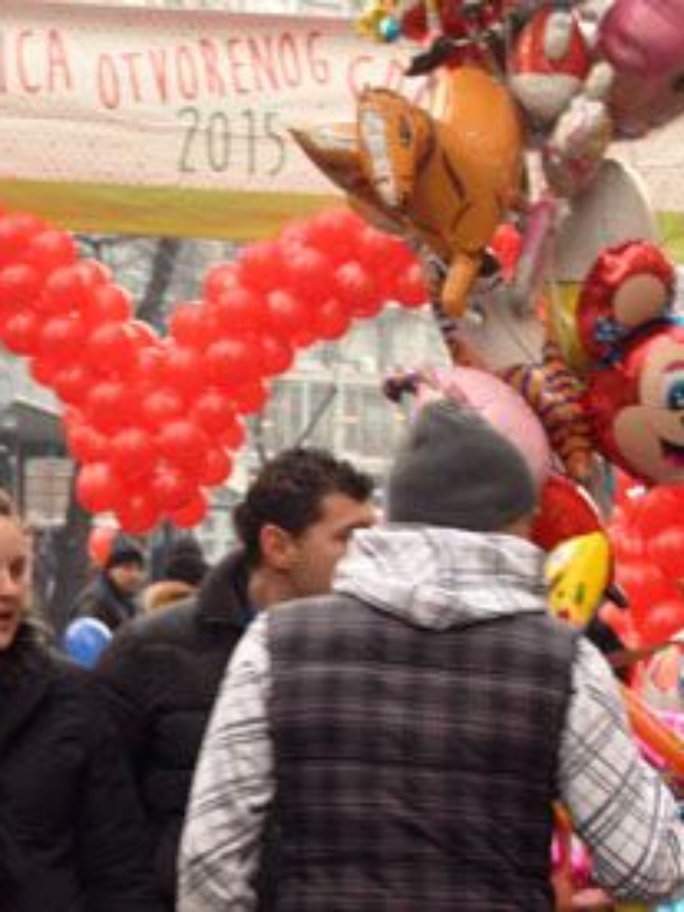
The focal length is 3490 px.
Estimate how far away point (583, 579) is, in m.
8.945
